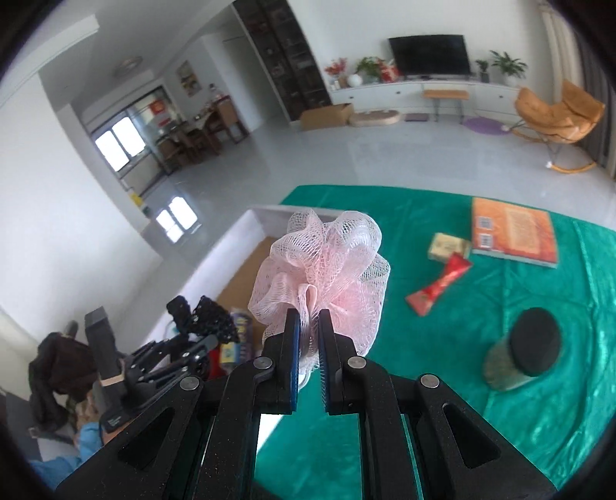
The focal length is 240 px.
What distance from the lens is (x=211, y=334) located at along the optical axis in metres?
0.33

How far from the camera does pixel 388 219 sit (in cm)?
51.7

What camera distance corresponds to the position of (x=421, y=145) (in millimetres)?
1706

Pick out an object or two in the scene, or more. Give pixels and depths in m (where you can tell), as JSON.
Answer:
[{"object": "book", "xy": [514, 237]}, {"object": "green tablecloth", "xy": [452, 346], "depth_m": 0.292}, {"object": "pink mesh pouf", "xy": [323, 269]}, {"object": "red packet", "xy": [439, 285], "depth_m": 0.341}, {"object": "lidded jar", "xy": [520, 354]}]

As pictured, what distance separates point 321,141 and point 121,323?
112.83 inches

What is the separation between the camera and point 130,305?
180.0cm

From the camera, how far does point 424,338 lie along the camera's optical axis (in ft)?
1.05

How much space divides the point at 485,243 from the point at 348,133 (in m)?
2.38

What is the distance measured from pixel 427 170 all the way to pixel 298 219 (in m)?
1.68

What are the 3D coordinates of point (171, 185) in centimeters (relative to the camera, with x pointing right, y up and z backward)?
(-242.3, 125.0, -372.4)

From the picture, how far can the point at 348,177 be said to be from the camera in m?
1.76

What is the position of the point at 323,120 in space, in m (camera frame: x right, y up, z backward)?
(0.235, 1.636, -2.574)

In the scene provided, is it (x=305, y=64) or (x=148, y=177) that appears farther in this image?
(x=148, y=177)

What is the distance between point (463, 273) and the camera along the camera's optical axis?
1.178 ft

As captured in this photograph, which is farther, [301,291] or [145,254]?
[145,254]

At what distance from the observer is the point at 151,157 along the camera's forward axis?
4.01 m

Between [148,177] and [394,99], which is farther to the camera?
[148,177]

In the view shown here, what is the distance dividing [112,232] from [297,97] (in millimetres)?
2862
